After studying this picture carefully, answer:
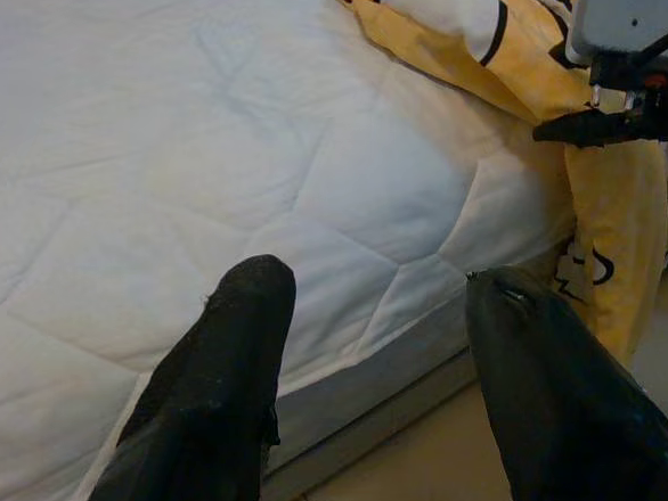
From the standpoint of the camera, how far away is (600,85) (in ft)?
0.728

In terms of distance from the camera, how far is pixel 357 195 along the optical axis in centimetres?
34.2

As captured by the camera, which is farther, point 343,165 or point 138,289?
point 343,165

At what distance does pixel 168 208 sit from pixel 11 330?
11.8 centimetres

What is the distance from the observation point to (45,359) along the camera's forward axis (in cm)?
27.8

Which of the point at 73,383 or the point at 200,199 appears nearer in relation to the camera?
the point at 73,383

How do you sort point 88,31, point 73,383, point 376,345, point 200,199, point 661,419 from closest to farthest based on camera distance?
point 661,419
point 73,383
point 200,199
point 376,345
point 88,31

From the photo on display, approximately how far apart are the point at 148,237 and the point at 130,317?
54 mm

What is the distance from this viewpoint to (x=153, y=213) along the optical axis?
320 millimetres

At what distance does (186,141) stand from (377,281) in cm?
18.1

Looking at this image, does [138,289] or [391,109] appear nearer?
[138,289]

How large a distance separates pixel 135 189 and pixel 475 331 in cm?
29.6

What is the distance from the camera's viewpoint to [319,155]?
1.144 ft

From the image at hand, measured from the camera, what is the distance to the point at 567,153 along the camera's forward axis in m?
0.348

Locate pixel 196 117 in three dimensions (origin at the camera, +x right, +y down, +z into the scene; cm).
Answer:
(-10.9, -10.5, 36.6)

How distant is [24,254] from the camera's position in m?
0.301

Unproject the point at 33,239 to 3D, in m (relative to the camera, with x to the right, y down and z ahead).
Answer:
(-0.198, -0.007, 0.307)

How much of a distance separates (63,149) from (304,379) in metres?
0.253

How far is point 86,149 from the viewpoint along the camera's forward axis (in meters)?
0.349

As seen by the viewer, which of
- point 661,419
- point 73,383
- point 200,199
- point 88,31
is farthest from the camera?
point 88,31

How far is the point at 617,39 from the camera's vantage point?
0.209 meters

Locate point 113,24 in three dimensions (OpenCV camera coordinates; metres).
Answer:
(-0.212, -0.218, 0.442)

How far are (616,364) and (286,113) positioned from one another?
33.6 cm
